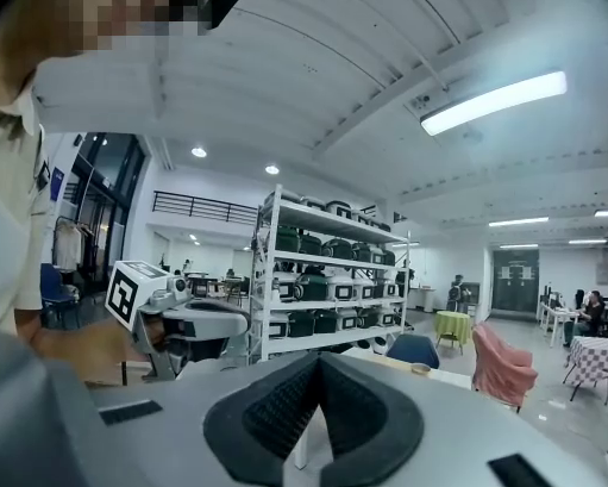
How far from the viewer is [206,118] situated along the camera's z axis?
5.816 feet

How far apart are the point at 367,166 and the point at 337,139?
2.986 feet

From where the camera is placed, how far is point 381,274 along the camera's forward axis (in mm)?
2730

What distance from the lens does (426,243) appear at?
536.9 centimetres

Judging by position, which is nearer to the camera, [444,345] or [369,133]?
[369,133]

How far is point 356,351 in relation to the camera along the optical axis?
1.085 m

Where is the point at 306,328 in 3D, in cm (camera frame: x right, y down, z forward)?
(1.5, 83.9, 166.1)

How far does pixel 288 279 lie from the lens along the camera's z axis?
1.665 metres

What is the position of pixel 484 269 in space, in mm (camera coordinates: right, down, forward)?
(5091, 594, 3611)

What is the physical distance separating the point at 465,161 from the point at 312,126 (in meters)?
2.100

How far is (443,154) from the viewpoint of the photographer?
1.874 m

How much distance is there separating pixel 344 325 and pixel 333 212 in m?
1.330

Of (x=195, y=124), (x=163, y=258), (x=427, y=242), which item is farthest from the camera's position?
(x=163, y=258)

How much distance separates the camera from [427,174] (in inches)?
93.96

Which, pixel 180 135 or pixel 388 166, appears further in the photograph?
pixel 388 166

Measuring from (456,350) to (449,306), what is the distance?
2491mm

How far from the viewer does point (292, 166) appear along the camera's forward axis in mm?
2379

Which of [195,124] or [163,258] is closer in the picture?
[195,124]

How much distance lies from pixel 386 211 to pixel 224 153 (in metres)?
5.275

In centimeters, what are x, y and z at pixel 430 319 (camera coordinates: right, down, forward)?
(354.3, 208.6, 404.5)

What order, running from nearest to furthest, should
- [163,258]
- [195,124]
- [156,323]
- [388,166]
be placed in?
[156,323] → [195,124] → [388,166] → [163,258]

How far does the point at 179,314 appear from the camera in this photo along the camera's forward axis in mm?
175

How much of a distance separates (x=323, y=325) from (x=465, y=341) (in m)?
2.632
